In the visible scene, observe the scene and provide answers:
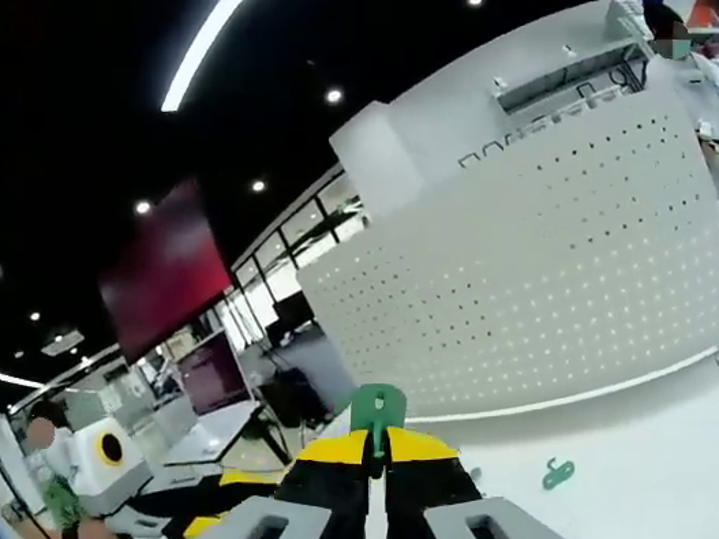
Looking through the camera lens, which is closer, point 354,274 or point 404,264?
point 404,264

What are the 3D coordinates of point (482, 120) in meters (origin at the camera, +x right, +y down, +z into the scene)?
(1.126, -1.440, 2.296)

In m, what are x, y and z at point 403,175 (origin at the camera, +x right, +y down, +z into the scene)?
(0.408, -0.911, 2.654)

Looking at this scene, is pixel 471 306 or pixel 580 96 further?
pixel 580 96

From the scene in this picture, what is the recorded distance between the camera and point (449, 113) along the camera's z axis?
2.46m

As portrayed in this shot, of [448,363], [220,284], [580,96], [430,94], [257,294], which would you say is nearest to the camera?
[448,363]

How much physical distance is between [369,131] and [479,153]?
112.2 cm

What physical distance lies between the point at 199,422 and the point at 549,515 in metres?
0.99

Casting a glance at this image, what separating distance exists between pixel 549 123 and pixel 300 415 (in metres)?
3.29

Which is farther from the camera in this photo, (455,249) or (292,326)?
(292,326)

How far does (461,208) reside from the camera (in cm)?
35.4

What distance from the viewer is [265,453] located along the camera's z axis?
2.25 meters

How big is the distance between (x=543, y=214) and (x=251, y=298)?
598.5 cm

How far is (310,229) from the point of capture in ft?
14.81

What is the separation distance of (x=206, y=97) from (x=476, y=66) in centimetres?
251.8

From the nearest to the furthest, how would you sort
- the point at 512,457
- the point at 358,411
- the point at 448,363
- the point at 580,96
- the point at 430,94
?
1. the point at 358,411
2. the point at 512,457
3. the point at 448,363
4. the point at 580,96
5. the point at 430,94

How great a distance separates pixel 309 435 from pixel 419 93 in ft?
11.49

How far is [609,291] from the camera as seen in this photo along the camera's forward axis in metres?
0.26

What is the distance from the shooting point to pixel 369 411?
117 millimetres

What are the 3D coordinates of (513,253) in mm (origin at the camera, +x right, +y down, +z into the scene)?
(195, -24, 329)

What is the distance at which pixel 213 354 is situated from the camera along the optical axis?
786 millimetres

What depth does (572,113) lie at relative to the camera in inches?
55.54

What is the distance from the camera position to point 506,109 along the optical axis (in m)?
1.95
